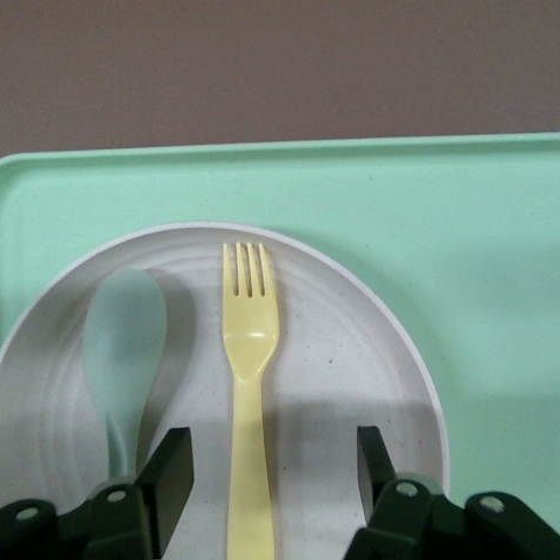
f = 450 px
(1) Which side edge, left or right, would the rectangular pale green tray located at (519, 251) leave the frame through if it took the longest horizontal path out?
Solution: Left
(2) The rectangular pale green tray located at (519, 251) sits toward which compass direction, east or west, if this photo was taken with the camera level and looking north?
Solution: East
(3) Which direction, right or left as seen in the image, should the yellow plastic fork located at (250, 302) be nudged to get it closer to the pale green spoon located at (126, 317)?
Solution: Left
